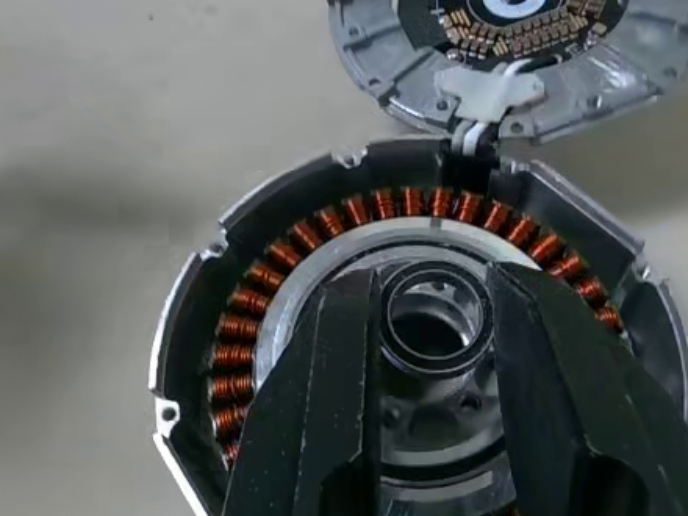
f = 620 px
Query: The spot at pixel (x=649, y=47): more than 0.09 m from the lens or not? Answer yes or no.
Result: yes
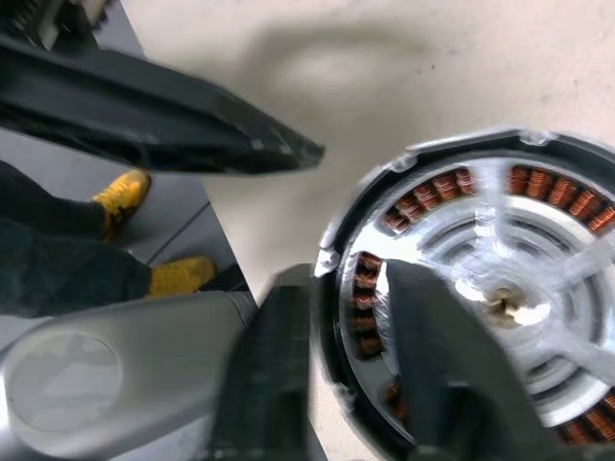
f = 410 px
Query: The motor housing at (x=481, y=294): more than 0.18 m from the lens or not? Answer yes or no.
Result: no
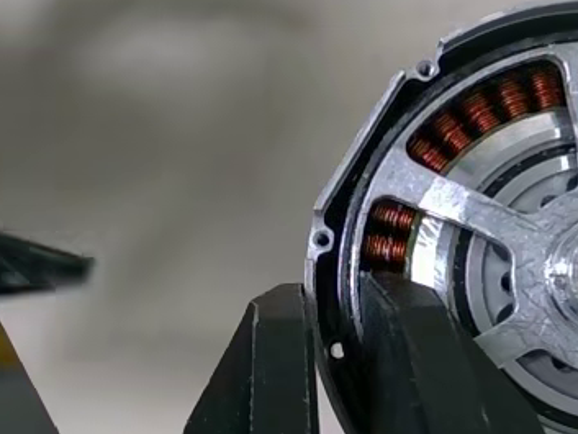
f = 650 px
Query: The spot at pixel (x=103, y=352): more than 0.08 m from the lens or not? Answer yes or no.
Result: yes
